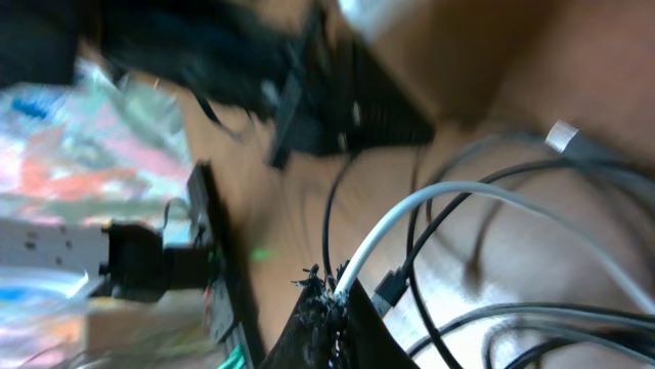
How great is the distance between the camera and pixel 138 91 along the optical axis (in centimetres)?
84.3

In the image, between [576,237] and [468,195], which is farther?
[468,195]

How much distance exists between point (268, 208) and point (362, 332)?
1.205ft

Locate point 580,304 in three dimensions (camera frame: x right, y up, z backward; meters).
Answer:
(0.137, -0.065, -0.176)

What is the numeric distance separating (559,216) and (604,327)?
59 mm

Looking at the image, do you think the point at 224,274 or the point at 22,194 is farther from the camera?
the point at 22,194

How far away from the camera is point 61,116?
805 mm

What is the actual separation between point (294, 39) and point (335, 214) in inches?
7.33

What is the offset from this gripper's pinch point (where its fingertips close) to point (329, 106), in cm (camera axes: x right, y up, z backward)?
(0.3, 7.4, -7.6)

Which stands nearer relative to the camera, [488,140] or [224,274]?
[488,140]

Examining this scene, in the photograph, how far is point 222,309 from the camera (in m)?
0.422

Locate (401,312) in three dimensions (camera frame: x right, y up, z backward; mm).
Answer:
(60, -100, -258)

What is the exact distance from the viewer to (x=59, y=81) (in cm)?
15.5

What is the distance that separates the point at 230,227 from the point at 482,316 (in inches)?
14.62

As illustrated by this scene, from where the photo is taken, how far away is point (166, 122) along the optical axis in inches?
35.84

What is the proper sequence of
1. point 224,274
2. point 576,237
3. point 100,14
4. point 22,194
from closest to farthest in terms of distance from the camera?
1. point 100,14
2. point 576,237
3. point 224,274
4. point 22,194

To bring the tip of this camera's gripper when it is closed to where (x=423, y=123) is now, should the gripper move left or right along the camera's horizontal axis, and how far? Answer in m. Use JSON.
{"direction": "right", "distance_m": 0.064}

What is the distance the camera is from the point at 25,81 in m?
0.150

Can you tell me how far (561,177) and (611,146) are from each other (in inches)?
1.09

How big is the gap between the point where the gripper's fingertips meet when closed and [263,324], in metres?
0.339

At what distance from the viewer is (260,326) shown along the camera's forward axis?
0.402 m

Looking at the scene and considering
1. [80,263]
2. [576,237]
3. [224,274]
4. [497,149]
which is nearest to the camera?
[576,237]

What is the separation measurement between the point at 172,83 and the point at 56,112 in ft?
2.744

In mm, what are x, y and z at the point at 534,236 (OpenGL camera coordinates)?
(125, -32, -197)

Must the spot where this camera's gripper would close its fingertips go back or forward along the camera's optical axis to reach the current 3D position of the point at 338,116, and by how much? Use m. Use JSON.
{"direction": "forward", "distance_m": 0.085}

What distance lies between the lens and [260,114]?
0.193 meters

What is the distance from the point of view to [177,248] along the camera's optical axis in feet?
1.401
